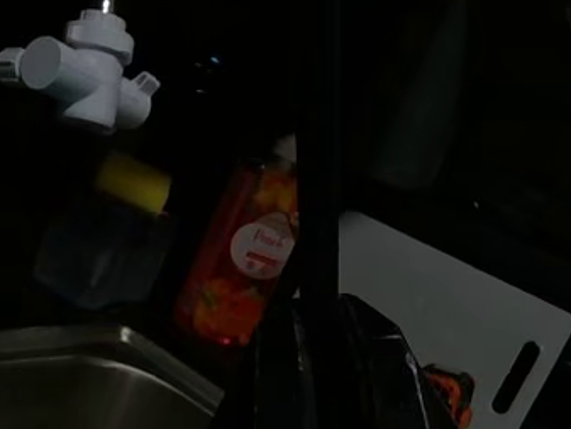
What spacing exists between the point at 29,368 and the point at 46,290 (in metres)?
0.103

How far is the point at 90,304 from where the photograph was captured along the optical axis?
667 mm

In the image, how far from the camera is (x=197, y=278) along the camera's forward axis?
2.364ft

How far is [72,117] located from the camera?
1.195ft

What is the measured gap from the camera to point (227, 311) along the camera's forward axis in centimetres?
72.3

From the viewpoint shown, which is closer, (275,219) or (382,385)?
(382,385)

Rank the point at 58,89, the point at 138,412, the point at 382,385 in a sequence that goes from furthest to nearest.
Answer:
the point at 138,412
the point at 58,89
the point at 382,385

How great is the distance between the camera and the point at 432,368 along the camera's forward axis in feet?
2.345

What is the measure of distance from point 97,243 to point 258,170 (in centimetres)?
17.9

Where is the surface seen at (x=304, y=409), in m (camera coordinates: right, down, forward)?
(0.002, 0.021, 0.073)

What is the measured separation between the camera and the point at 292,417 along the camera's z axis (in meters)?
0.072

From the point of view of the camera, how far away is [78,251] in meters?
0.653

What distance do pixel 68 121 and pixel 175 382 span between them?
366 mm

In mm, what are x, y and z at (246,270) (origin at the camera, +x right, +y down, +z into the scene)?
(-42, 61, 719)

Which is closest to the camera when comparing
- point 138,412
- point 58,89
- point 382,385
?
point 382,385

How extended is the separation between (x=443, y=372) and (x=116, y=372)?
32.2cm

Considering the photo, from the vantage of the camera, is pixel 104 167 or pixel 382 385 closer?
pixel 382 385

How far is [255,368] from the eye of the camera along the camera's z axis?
0.262 ft

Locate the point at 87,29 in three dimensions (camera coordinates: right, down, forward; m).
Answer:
(-0.106, -0.098, 0.360)

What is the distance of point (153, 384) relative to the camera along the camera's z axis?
652 millimetres

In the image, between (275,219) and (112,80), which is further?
(275,219)

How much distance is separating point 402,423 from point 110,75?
1.086 feet

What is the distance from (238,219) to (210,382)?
169 millimetres
